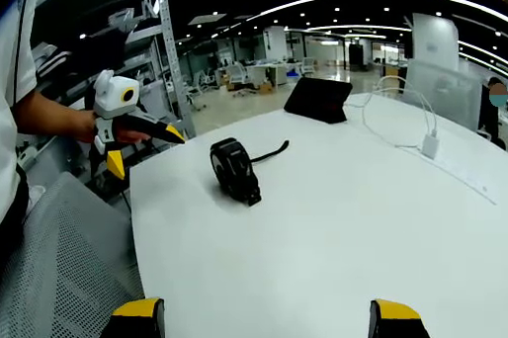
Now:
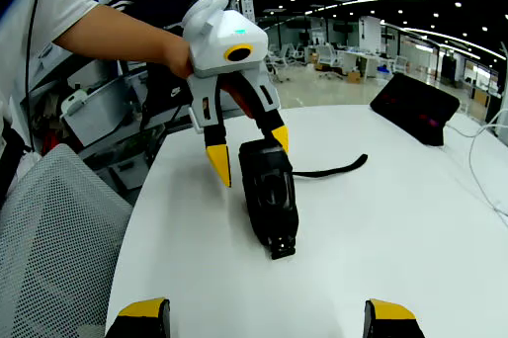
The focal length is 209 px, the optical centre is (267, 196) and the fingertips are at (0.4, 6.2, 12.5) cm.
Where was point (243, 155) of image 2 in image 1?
[214, 151]
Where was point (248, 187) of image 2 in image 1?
[224, 165]
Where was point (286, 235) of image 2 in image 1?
[253, 189]
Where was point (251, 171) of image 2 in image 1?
[224, 155]
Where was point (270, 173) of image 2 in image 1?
[236, 152]
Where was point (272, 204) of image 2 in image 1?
[240, 170]
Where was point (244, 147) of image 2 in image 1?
[214, 146]
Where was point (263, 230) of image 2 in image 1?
[238, 192]
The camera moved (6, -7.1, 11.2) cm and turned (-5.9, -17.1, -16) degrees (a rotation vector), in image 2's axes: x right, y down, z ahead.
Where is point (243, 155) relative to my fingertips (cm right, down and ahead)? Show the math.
Same point in image 1: (214, 151)
Lens distortion: small
Corrected for the turn = (214, 151) rotated by (5.9, 17.1, 16) degrees = (294, 125)
Parallax in x = 294 - 243 = 51 px
Pixels from centre = 294 - 267 = 27 px
Depth = (focal length * move right - pixels from centre * move ahead) / parallax = (209 * 6 - 27 * 11.2) / 51 = (1254 - 302.4) / 51 = 951.6 / 51 = 18.7 cm
Right of the camera = (x - centre x) * depth / focal length = (243 - 267) * 18.7 / 209 = -2.1 cm
Down from the camera = (y - centre y) * depth / focal length = (155 - 196) * 18.7 / 209 = -3.7 cm
From the fingertips = (right, down, depth) - fingertips = (-2.1, -3.7, 18.7) - (0.4, 6.2, 12.5) = (-2.5, -9.9, 6.2) cm
Is that point where the fingertips would close? no
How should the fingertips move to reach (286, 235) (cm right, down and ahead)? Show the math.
Same point in image 1: (253, 189)
Lens distortion: small
Corrected for the turn = (253, 189) rotated by (5.9, 17.1, 16) degrees = (321, 172)
Parallax in y = 172 - 235 = -63 px
Pixels from centre = 172 - 196 = -24 px
Depth = (focal length * move down - pixels from centre * move ahead) / parallax = (209 * (-7.1) - (-24) * 11.2) / (-63) = (-1483.9 - (-268.8)) / (-63) = -1215.1 / (-63) = 19.3 cm
Right of the camera = (x - centre x) * depth / focal length = (286 - 267) * 19.3 / 209 = 1.8 cm
Down from the camera = (y - centre y) * depth / focal length = (235 - 196) * 19.3 / 209 = 3.6 cm
From the fingertips = (right, down, depth) - fingertips = (1.8, 3.6, 19.3) - (0.4, 6.2, 12.5) = (1.4, -2.6, 6.8) cm
Is that point where the fingertips would close? no
